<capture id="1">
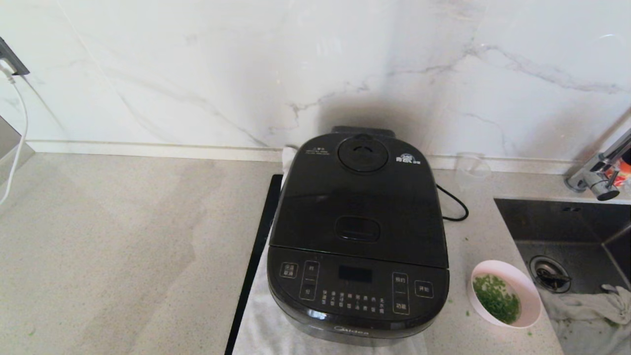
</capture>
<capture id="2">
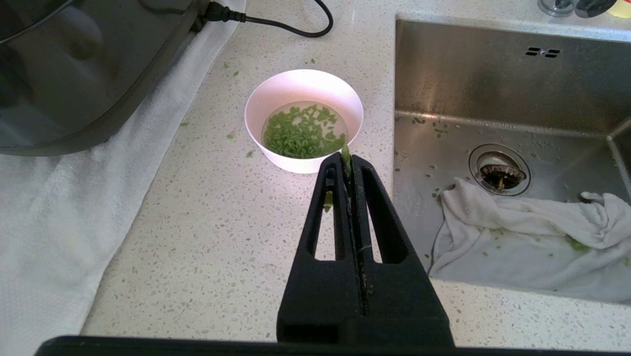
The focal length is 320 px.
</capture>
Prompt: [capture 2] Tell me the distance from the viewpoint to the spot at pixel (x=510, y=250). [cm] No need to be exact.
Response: ~52 centimetres

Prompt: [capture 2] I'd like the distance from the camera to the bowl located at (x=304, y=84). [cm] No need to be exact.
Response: ~35 centimetres

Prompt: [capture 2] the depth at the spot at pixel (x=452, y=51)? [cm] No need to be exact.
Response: ~53 centimetres

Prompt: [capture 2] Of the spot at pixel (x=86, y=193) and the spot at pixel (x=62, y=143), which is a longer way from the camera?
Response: The spot at pixel (x=86, y=193)

